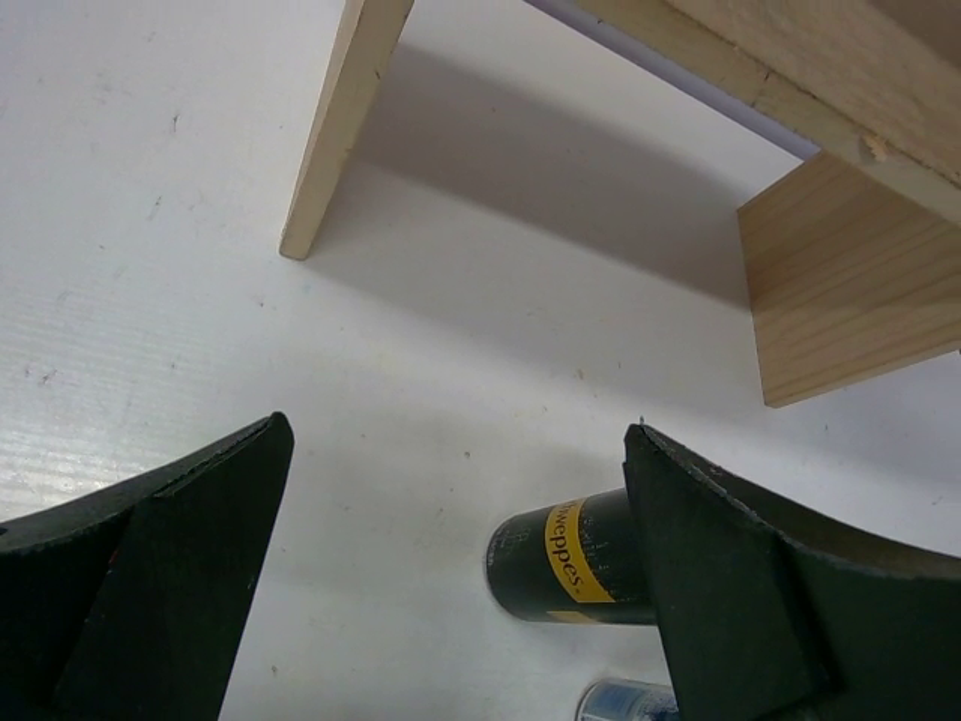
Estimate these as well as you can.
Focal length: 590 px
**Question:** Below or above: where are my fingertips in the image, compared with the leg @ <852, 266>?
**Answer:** below

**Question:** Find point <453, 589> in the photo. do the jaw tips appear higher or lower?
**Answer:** higher

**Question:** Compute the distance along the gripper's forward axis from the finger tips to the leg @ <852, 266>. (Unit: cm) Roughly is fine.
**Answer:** approximately 25 centimetres

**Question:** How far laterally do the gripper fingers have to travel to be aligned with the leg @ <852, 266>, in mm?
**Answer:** right by 279 millimetres

